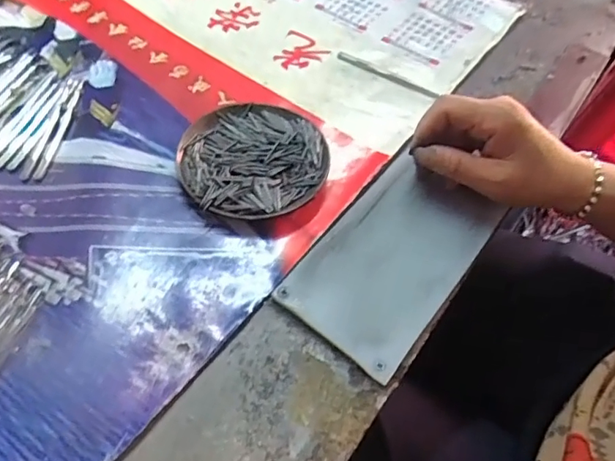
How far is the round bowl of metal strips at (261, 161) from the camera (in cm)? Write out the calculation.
Edge pixels: (175, 161), (329, 161)
Actual size ~ 12.2 cm
Size in pixels = 329 - 175 = 154 px
Focal length ~ 520 px
Distance = focal length * actual size / size in pixels = 520 * 12.2 / 154 = 41.2 cm
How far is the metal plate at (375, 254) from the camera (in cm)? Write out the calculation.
Edge pixels: (443, 178), (328, 341)
Actual size ~ 14.1 cm
Size in pixels = sqrt((443 - 328)**2 + (341 - 178)**2) = 199 px
Distance = focal length * actual size / size in pixels = 520 * 14.1 / 199 = 36.8 cm
